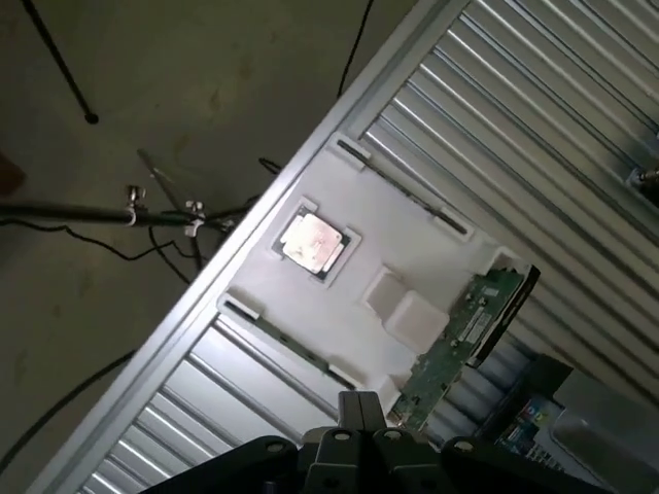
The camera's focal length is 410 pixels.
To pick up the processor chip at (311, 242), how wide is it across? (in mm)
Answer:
around 51 mm
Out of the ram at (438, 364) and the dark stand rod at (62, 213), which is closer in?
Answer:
the ram
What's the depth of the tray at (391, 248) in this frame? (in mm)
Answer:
around 364 mm
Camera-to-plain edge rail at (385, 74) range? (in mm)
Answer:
around 369 mm
